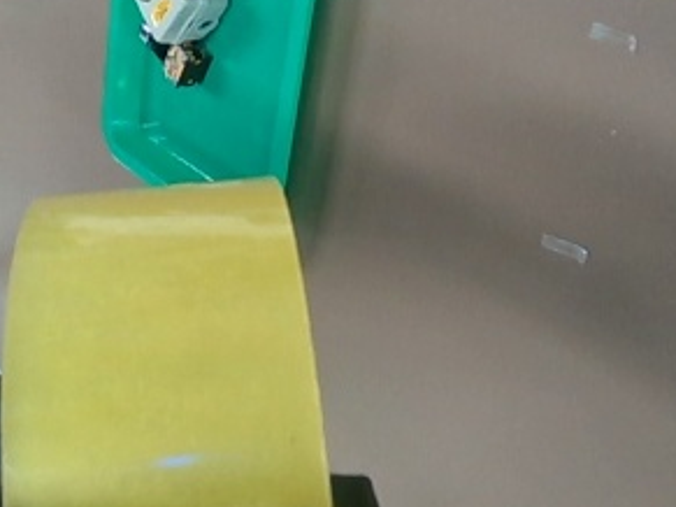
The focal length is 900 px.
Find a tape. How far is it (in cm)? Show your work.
Position in the image: (166, 473)
Edge pixels: (3, 486), (325, 456)
Size in the image = sqrt((325 - 3)**2 + (486 - 456)**2) = 323 px
True size ~ 5.5 cm
Distance from the camera = focal length * true size / size in the image = 900 * 5.5 / 323 = 15.3 cm
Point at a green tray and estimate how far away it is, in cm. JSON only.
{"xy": [224, 129], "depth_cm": 78.6}
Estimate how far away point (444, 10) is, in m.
0.580
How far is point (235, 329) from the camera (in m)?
0.160
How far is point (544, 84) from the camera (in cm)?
53.1
